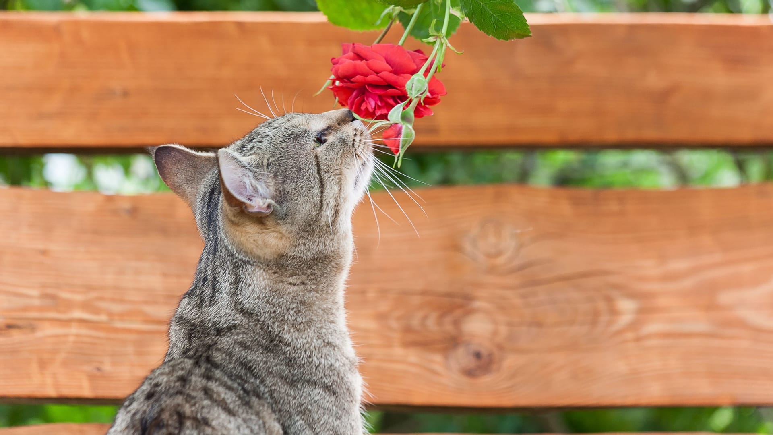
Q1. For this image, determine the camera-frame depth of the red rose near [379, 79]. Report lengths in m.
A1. 0.554

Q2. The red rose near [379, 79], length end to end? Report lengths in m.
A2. 0.075

